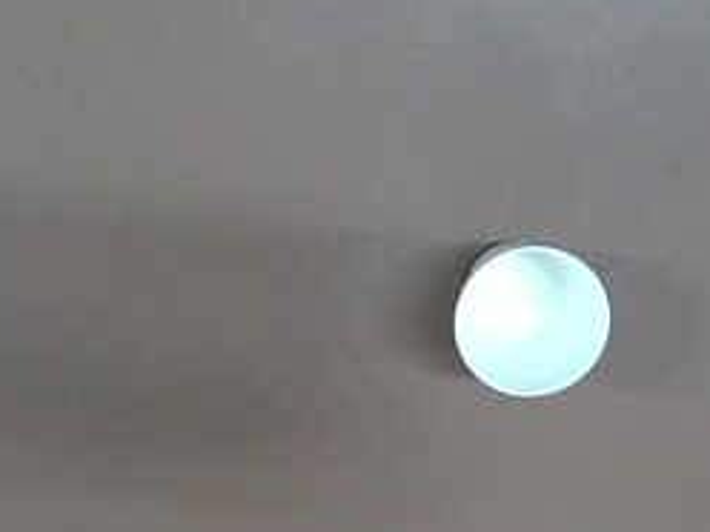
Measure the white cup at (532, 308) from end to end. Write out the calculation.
Actual size ≈ 8.2 cm
Opposite edges: (532, 244), (532, 396)
Apparent size = 396 − 244 = 152 px
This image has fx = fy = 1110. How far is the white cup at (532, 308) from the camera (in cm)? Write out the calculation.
Distance = focal length × actual size / apparent size = 1110 × 8.2 / 152 = 59.9 cm
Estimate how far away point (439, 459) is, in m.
0.66
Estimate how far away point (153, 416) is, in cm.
65.2
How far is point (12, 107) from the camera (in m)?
0.61
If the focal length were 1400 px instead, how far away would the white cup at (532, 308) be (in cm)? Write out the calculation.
Distance = focal length × actual size / apparent size = 1400 × 8.2 / 152 = 75.5 cm
